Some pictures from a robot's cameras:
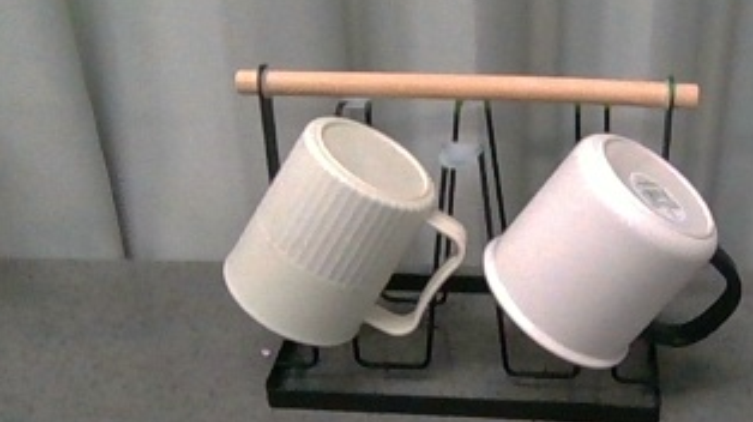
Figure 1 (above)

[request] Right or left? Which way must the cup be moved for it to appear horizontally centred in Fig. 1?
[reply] Left
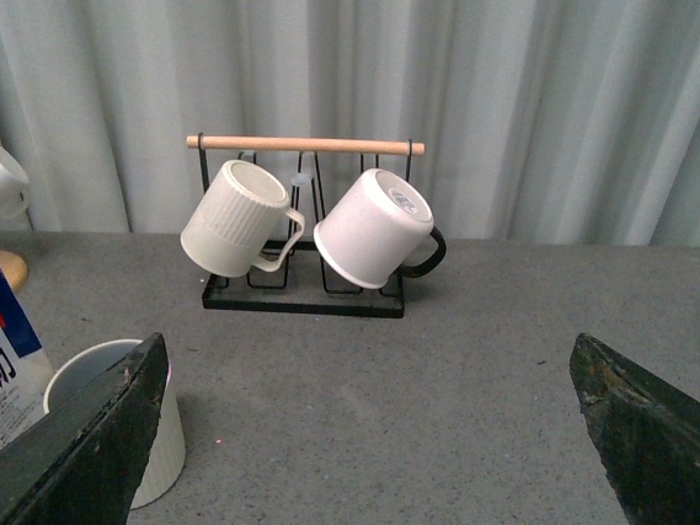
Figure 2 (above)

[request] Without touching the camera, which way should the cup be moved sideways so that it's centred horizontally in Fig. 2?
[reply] Right
